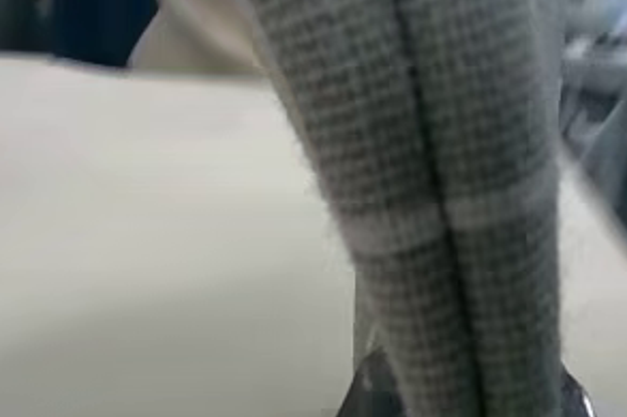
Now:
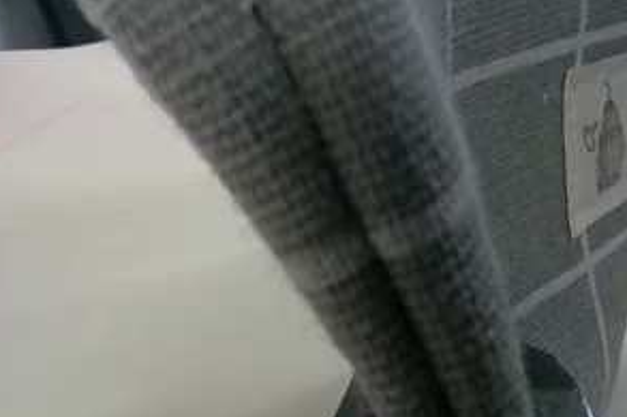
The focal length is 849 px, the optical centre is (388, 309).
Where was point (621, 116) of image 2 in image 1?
hidden
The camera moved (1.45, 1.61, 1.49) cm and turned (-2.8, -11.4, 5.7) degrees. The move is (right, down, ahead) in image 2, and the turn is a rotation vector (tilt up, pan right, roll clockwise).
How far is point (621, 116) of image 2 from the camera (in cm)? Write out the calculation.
In image 1: hidden, so can't triangulate
Estimated depth: about 14.3 cm
